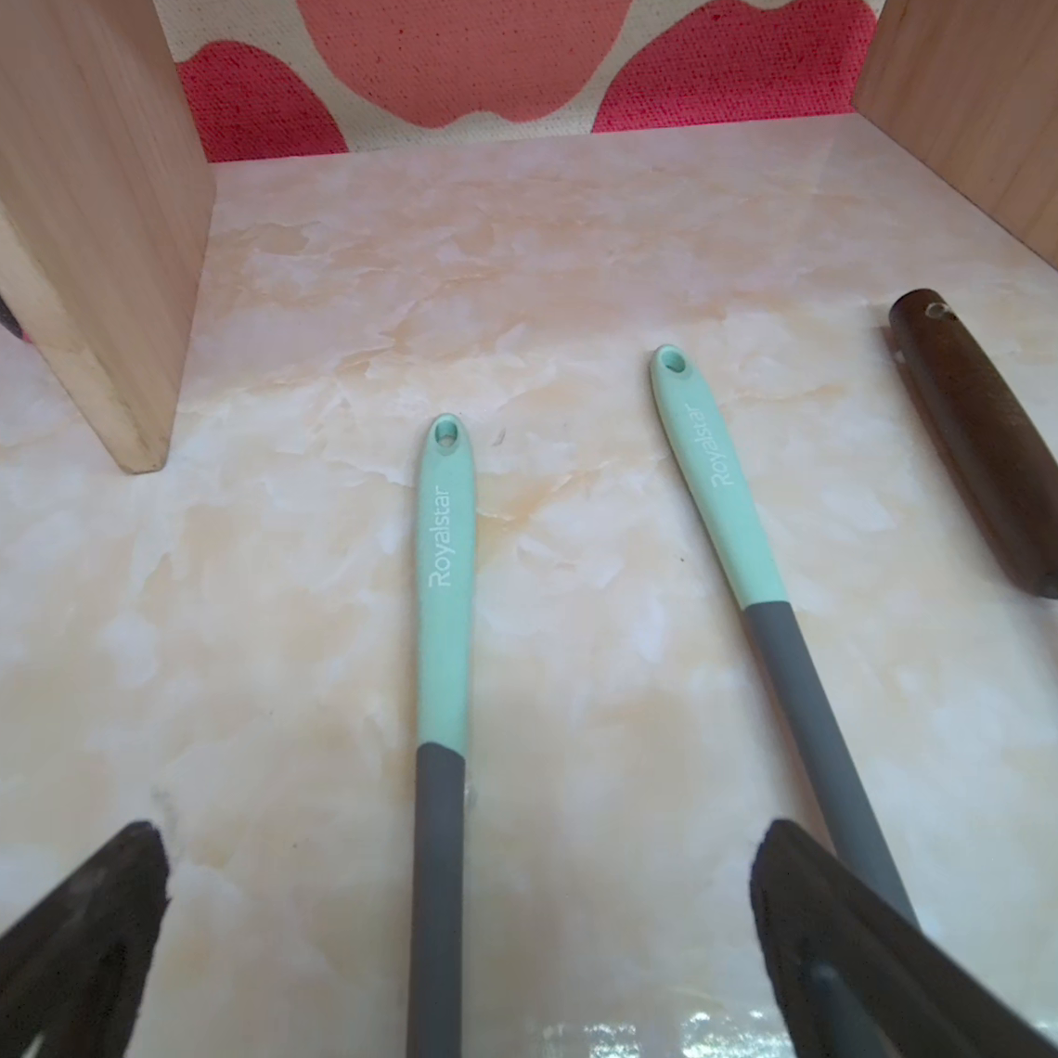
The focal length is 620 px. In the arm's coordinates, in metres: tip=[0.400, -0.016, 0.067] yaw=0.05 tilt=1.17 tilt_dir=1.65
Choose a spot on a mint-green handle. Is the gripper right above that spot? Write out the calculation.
Mint-green handle: at (695, 428)
Where the gripper would land: (479, 914)
Offset right in the image ≈ 0.073 m
Offset up in the image ≈ 0.127 m
Image right, in the arm's axes = (cos(yaw), sin(yaw)) = (cos(0.05), sin(0.05)) = (0.999, 0.050)
Image up, in the arm's axes = (-sin(yaw), cos(yaw)) = (-0.050, 0.999)
Move = offset right × image right + offset up × image up = 0.073 × (0.999, 0.050) + 0.127 × (-0.050, 0.999) = (0.067, 0.131) m
Target = tip + move = (0.400, -0.016) + (0.067, 0.131) = (0.467, 0.115) m
Length of the move = √(0.067² + 0.131²) = 0.147 m
Lined up (within 0.02 m)? 0.147 ≥ 0.02, so no
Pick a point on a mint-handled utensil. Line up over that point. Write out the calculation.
Mint-handled utensil: at (448, 463)
Where the gripper would land: (479, 914)
Offset right in the image ≈ -0.008 m
Offset up in the image ≈ 0.117 m
Image right, in the arm's axes = (cos(yaw), sin(yaw)) = (cos(0.05), sin(0.05)) = (0.999, 0.050)
Image up, in the arm's axes = (-sin(yaw), cos(yaw)) = (-0.050, 0.999)
Move = offset right × image right + offset up × image up = -0.008 × (0.999, 0.050) + 0.117 × (-0.050, 0.999) = (-0.014, 0.116) m
Target = tip + move = (0.400, -0.016) + (-0.014, 0.116) = (0.386, 0.100) m
Length of the move = √((-0.014)² + 0.116²) = 0.117 m
Lined up before moving (within 0.02 m)? 0.117 ≥ 0.02, so no
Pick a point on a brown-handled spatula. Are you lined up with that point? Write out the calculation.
Brown-handled spatula: at (1042, 528)
Where the gripper would land: (479, 914)
Offset right in the image ≈ 0.157 m
Offset up in the image ≈ 0.081 m
Image right, in the arm's axes = (cos(yaw), sin(yaw)) = (cos(0.05), sin(0.05)) = (0.999, 0.050)
Image up, in the arm's axes = (-sin(yaw), cos(yaw)) = (-0.050, 0.999)
Move = offset right × image right + offset up × image up = 0.157 × (0.999, 0.050) + 0.081 × (-0.050, 0.999) = (0.153, 0.089) m
Target = tip + move = (0.400, -0.016) + (0.153, 0.089) = (0.553, 0.073) m
Length of the move = √(0.153² + 0.089²) = 0.177 m
Lined up (within 0.02 m)? 0.177 ≥ 0.02, so no
